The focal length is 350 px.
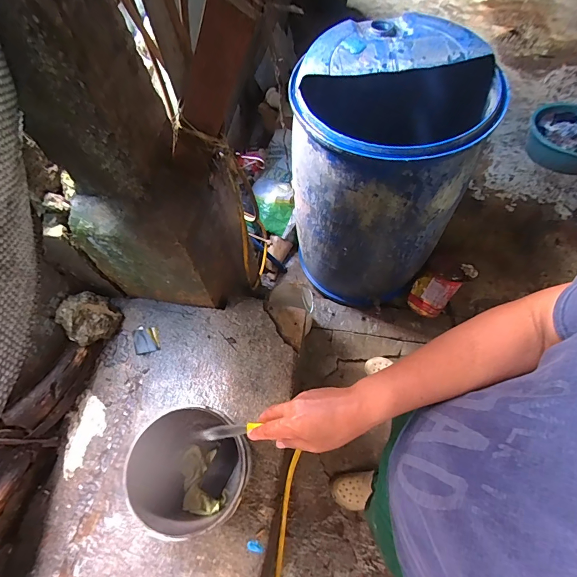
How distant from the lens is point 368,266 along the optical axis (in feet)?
4.07

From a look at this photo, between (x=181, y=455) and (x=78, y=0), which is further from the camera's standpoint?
(x=181, y=455)

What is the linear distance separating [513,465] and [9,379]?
666mm

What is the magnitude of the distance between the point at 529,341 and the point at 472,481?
175 millimetres

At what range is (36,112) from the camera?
604mm

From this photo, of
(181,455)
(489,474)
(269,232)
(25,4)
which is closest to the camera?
(489,474)

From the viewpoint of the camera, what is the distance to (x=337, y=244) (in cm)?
118.3

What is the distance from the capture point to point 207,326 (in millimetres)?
1043

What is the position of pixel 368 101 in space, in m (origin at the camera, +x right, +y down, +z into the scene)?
(0.258, -0.605, 1.150)

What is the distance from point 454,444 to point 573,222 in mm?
1951

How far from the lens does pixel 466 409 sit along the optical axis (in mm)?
392

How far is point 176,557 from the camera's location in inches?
32.19

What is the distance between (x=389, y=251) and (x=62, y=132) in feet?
3.00

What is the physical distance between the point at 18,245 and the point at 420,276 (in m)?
1.29

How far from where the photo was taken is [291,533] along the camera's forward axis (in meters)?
1.26

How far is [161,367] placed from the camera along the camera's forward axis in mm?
1003

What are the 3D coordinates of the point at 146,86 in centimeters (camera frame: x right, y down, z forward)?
(-28.5, -40.6, 71.6)

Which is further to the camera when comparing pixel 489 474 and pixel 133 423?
pixel 133 423

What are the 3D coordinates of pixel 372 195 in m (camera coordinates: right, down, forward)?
(0.222, -0.246, 0.937)

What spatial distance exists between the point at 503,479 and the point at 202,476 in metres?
0.69

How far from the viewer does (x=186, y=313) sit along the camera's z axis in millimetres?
1062

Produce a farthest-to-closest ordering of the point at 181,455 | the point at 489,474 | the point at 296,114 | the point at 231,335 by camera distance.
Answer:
the point at 231,335, the point at 296,114, the point at 181,455, the point at 489,474

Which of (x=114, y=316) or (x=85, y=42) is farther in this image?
(x=114, y=316)
